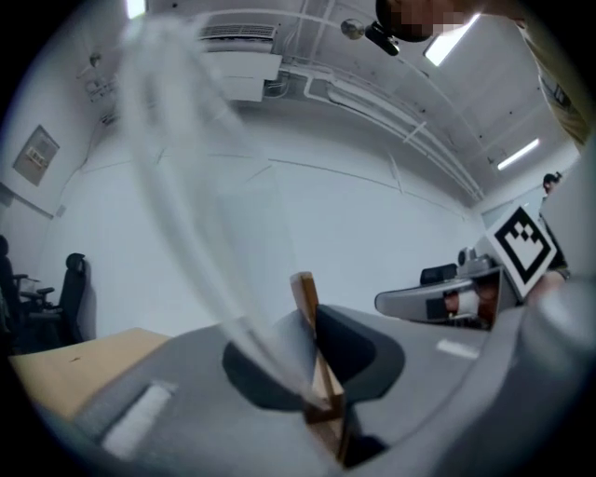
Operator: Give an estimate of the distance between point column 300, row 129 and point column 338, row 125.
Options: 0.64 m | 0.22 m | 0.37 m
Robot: 0.64 m
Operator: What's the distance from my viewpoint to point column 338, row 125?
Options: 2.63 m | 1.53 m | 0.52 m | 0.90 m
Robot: 1.53 m
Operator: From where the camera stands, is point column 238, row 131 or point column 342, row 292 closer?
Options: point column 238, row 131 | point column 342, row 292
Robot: point column 342, row 292
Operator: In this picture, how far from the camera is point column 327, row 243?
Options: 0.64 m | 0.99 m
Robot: 0.99 m
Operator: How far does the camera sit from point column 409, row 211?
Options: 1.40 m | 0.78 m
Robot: 1.40 m
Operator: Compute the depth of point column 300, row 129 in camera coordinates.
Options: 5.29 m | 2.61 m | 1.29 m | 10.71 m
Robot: 1.29 m
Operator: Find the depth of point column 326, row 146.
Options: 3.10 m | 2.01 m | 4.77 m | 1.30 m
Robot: 1.30 m
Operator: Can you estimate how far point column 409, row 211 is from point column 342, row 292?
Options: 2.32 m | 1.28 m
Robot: 1.28 m
